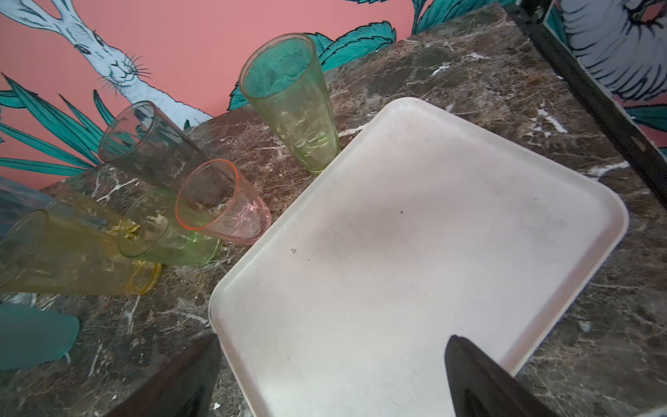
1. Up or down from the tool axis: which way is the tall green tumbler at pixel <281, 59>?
Up
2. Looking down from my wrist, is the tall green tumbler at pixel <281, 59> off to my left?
Yep
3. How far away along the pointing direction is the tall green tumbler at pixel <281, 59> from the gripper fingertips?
About 242 millimeters
